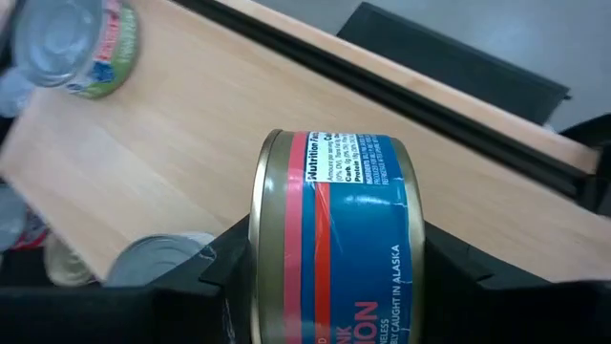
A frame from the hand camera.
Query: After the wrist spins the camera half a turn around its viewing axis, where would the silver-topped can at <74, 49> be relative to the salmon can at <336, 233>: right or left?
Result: right
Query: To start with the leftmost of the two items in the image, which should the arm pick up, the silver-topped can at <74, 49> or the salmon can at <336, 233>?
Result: the silver-topped can
